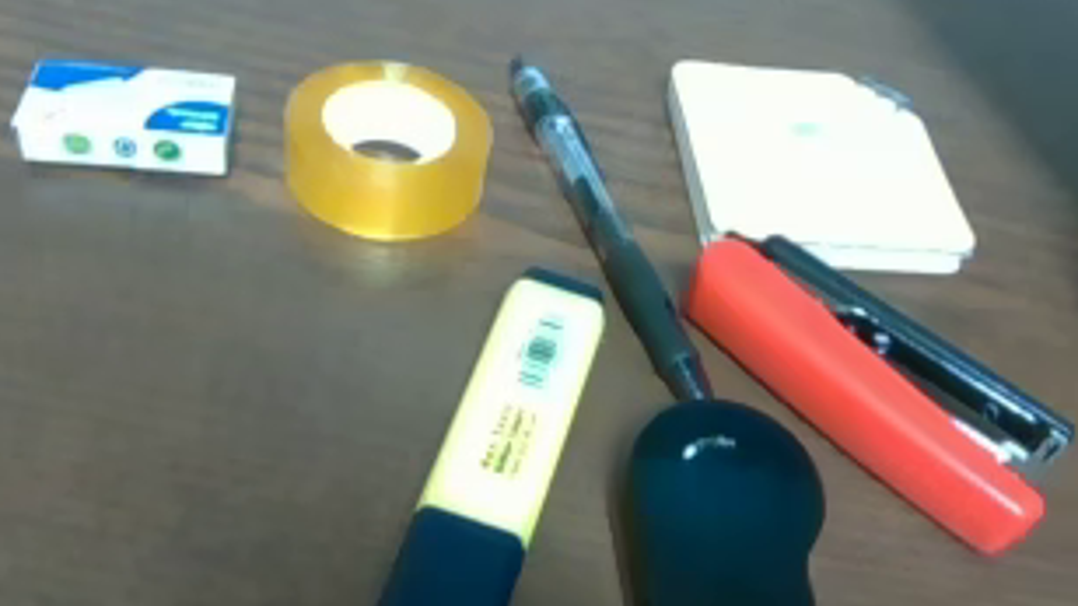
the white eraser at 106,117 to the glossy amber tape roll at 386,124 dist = 2.9 inches.
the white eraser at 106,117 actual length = 2.1 inches.
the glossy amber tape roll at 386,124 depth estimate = 12.2 inches.
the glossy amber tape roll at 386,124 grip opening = 2.1 inches.
